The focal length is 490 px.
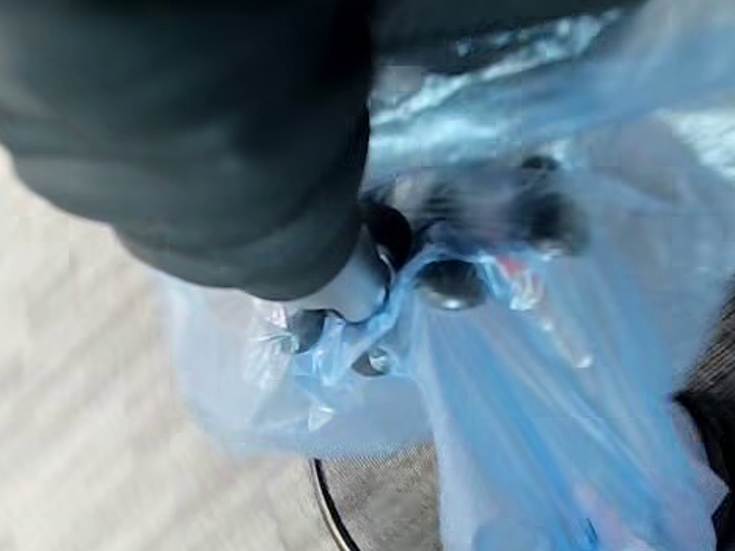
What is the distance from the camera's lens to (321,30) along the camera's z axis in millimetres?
53

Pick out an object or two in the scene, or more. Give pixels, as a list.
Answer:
- blue bag [559, 449]

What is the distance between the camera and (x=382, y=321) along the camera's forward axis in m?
0.120

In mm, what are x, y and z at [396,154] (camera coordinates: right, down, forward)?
(7, -28, 119)

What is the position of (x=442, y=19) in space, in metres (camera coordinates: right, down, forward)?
(0.009, -0.031, 0.063)

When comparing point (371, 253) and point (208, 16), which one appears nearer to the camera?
point (208, 16)

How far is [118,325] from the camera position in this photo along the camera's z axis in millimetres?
820

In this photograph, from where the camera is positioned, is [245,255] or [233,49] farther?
[245,255]

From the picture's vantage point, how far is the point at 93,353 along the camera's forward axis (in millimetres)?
815

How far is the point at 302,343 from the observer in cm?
12.3

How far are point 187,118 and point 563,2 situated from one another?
49mm

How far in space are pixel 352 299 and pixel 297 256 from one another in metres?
0.035

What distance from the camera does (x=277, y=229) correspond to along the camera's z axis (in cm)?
6.7

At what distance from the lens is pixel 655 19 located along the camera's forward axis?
0.501ft

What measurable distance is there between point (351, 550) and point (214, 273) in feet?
1.229

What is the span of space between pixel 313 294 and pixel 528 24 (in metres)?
0.053

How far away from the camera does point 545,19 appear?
0.231ft

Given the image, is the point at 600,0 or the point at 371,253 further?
the point at 371,253
